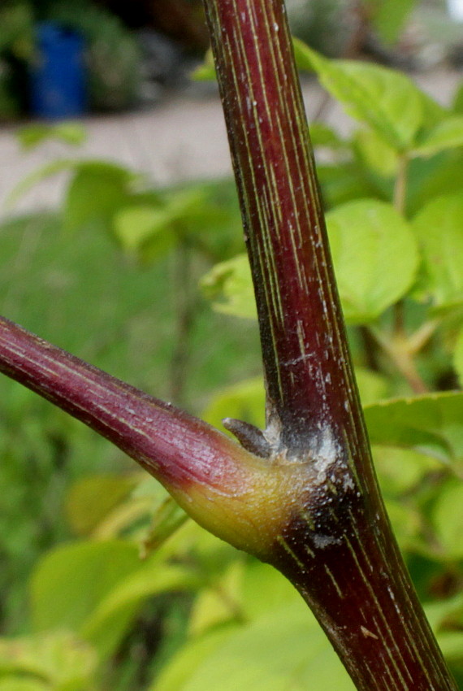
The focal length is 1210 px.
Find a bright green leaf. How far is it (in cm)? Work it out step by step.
Location: (374, 96)
Endpoints: (294, 44), (430, 125)
Size in pixels = sqrt((430 - 294)**2 + (125 - 44)**2) = 158 px
Actual size ~ 6.4 cm
Depth = focal length * actual size / size in pixels = 1210 * 6.4 / 158 = 49.0 cm
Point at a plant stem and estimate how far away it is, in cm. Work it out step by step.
Location: (401, 358)
Endpoints: (374, 328), (426, 393)
Size in pixels = sqrt((426 - 374)**2 + (393 - 328)**2) = 83 px
Actual size ~ 3.3 cm
Depth = focal length * actual size / size in pixels = 1210 * 3.3 / 83 = 48.1 cm
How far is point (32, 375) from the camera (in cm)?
31.5
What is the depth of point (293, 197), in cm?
31.7
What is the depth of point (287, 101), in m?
0.315
